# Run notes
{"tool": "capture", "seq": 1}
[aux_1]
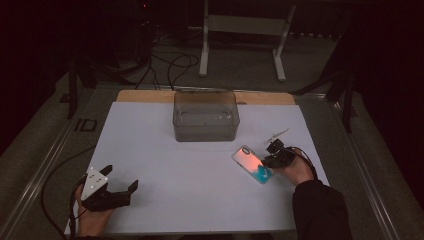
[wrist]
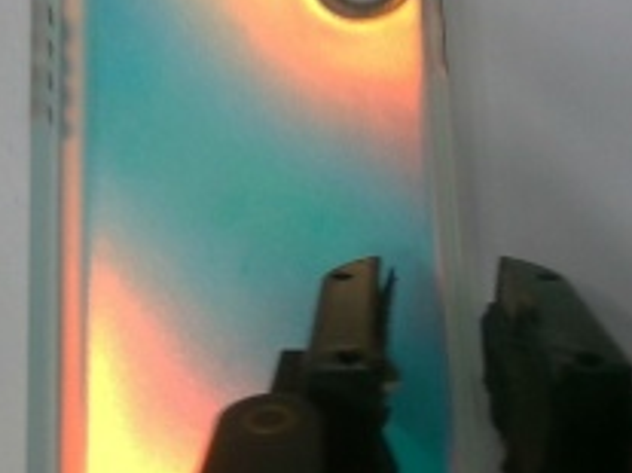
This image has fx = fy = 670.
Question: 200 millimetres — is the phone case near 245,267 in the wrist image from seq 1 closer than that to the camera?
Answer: Yes.

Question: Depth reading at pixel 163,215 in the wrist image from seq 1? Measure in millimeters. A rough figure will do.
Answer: From where the picture was taken, pixel 163,215 in the wrist image from seq 1 is about 128 millimetres away.

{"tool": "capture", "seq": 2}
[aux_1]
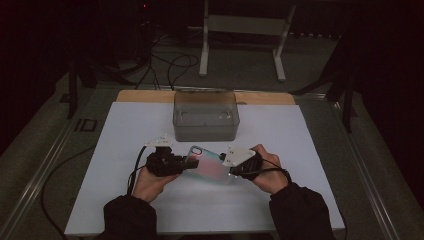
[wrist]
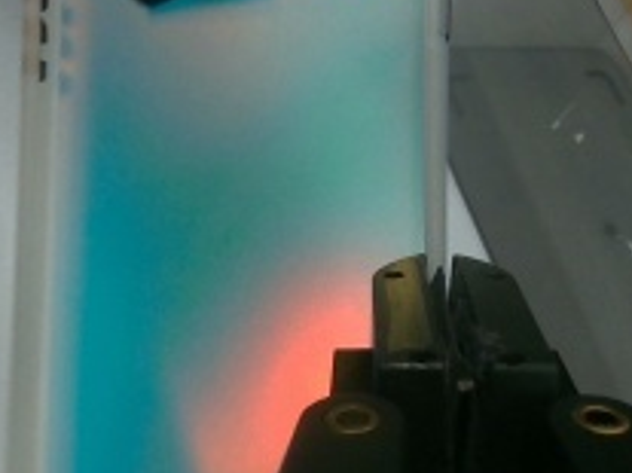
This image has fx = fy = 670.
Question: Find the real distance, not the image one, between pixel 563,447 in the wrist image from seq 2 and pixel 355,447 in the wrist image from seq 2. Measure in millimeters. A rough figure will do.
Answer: The direct distance between pixel 563,447 in the wrist image from seq 2 and pixel 355,447 in the wrist image from seq 2 works out to 21 millimetres.

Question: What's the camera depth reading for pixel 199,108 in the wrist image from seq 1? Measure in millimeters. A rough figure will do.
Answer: Seen from the camera, pixel 199,108 in the wrist image from seq 1 lies at a depth of 131 millimetres.

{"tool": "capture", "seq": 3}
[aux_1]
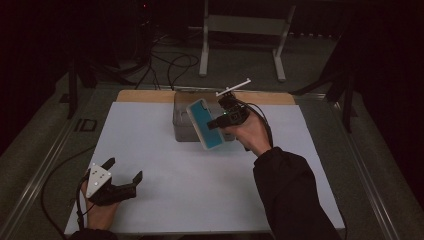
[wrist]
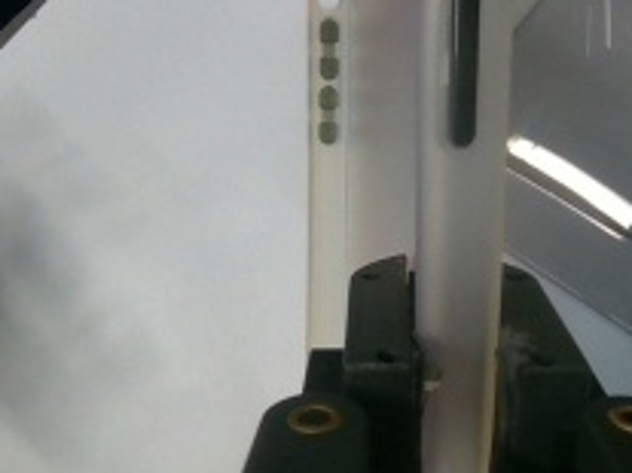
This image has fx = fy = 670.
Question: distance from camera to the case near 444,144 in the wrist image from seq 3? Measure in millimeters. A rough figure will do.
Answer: From the lens, the case near 444,144 in the wrist image from seq 3 is about 72 millimetres away.

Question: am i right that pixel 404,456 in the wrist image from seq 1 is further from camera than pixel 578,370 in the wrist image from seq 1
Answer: Yes.

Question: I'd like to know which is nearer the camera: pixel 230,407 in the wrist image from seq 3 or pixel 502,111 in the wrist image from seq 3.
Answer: Pixel 230,407 in the wrist image from seq 3 and pixel 502,111 in the wrist image from seq 3 differ in depth, and the closer of them is pixel 502,111 in the wrist image from seq 3.

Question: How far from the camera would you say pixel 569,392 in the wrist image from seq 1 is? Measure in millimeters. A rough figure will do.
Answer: In camera coordinates, pixel 569,392 in the wrist image from seq 1 has a depth of 69 millimetres.

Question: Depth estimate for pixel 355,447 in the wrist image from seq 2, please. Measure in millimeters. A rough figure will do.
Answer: From where the picture was taken, pixel 355,447 in the wrist image from seq 2 is about 66 millimetres away.

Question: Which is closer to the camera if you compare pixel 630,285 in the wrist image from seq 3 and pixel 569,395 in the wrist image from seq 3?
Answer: Between pixel 630,285 in the wrist image from seq 3 and pixel 569,395 in the wrist image from seq 3, the one more in the foreground is pixel 569,395 in the wrist image from seq 3.

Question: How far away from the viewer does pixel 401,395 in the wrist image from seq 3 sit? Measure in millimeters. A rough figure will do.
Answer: The camera is separated from pixel 401,395 in the wrist image from seq 3 by 76 millimetres.

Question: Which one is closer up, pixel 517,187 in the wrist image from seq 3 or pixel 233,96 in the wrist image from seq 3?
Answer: For pixel 517,187 in the wrist image from seq 3 versus pixel 233,96 in the wrist image from seq 3, closer to the camera is pixel 517,187 in the wrist image from seq 3.

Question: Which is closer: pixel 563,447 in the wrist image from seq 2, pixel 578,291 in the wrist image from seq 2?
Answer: Looking at pixel 563,447 in the wrist image from seq 2 and pixel 578,291 in the wrist image from seq 2, what sits nearer the lens is pixel 563,447 in the wrist image from seq 2.

